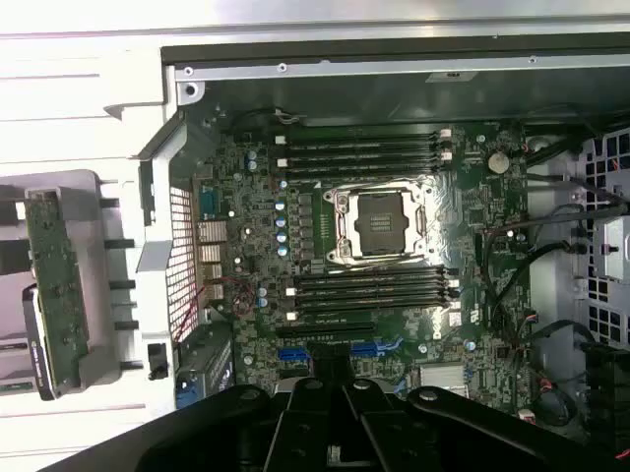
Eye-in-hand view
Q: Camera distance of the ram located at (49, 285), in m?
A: Its depth is about 0.30 metres.
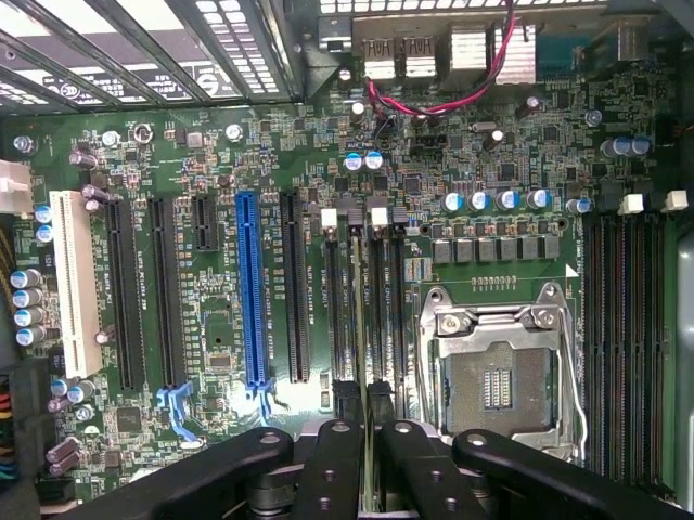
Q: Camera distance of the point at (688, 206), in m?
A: Its depth is about 0.20 metres.
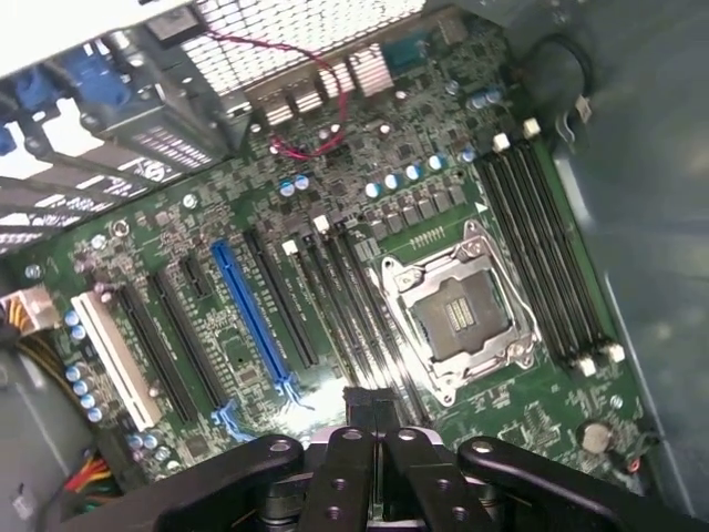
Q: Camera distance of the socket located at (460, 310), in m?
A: Its depth is about 0.27 metres.
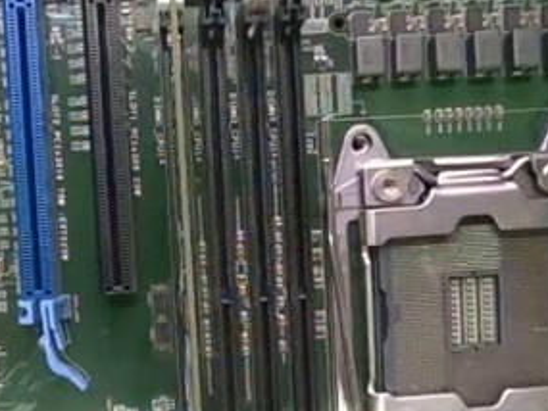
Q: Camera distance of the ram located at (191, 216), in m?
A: Its depth is about 0.20 metres.
